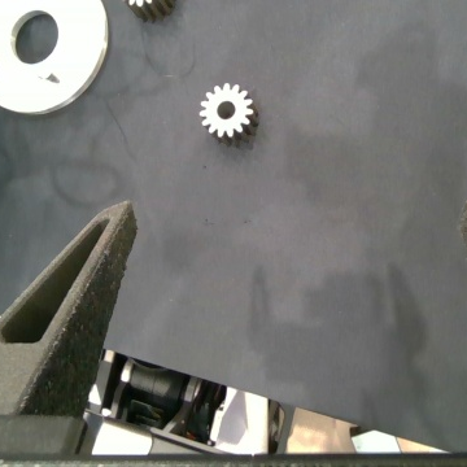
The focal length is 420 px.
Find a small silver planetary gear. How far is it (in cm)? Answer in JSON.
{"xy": [231, 114], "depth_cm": 33.5}
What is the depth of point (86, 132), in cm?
36.9
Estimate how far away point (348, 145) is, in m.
0.33
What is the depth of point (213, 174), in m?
0.34
